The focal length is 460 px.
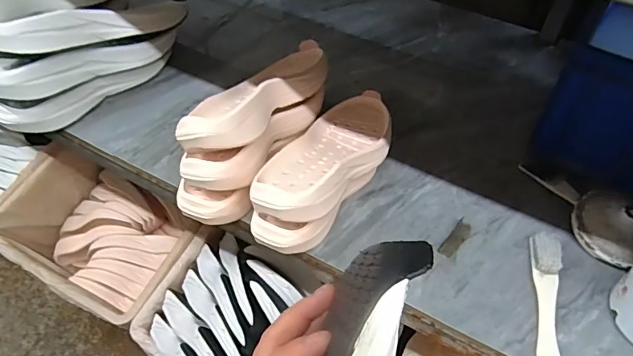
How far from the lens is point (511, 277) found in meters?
0.51

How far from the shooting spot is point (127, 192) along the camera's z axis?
1.24 m

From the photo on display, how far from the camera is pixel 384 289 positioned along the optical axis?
180 millimetres

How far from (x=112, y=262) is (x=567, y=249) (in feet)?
3.40

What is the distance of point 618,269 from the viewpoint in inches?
19.95

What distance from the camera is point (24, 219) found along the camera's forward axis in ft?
3.76

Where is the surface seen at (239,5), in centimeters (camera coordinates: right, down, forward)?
(-14.4, -32.4, 88.5)

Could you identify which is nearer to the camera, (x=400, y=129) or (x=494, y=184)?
(x=494, y=184)

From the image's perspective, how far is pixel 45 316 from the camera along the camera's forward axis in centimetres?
148.3

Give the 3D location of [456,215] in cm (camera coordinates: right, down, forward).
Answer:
(17.2, 4.6, 56.4)

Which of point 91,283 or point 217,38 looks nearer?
point 217,38

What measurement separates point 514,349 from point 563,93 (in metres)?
0.31

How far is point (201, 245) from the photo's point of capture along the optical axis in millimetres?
1019

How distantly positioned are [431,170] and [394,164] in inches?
1.97

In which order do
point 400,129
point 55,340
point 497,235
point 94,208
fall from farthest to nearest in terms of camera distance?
point 55,340, point 94,208, point 400,129, point 497,235

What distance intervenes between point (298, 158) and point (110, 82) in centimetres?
33.3

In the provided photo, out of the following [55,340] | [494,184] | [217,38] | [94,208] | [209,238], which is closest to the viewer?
[494,184]

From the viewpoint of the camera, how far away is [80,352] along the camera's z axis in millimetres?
1407

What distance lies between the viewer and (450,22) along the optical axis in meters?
0.86

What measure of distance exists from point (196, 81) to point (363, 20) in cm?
33.3

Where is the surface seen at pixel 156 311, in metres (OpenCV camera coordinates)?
(-0.332, 0.277, 0.953)

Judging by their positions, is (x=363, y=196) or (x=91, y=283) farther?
(x=91, y=283)

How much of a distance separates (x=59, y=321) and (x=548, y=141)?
1512 millimetres
